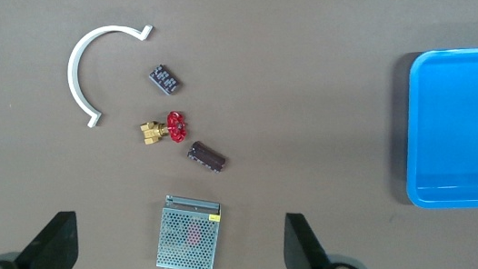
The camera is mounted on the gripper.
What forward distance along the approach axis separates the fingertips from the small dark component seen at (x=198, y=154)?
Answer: ~42.8cm
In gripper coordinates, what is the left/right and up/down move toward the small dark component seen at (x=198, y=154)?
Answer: right: 0.2cm / down: 6.8cm
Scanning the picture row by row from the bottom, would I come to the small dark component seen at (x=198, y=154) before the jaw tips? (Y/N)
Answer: N
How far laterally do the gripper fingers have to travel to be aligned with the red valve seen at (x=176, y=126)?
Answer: left: 3.3cm
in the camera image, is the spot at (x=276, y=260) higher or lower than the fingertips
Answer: lower
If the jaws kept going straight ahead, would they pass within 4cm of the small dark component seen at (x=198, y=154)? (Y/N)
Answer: N
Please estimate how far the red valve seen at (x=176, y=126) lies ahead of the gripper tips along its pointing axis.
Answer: ~40.8cm
